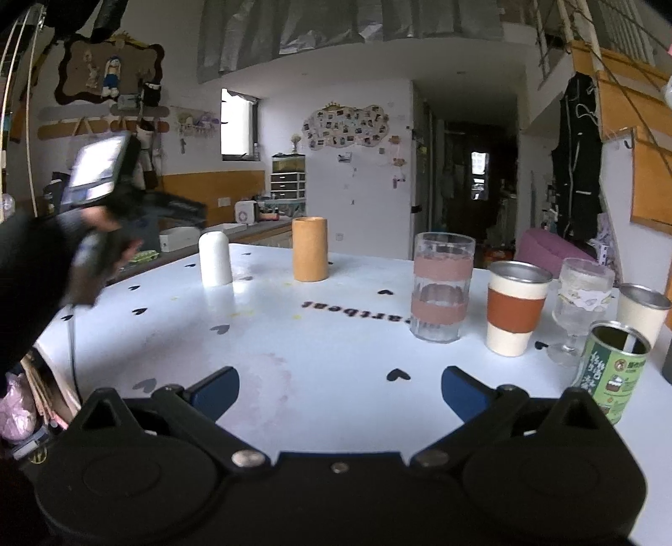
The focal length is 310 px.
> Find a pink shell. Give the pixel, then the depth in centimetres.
no pink shell visible
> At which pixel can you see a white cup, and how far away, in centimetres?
<215, 258>, 55 centimetres
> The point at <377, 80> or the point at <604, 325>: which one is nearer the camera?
the point at <604, 325>
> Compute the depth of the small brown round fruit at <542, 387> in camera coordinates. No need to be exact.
no small brown round fruit visible
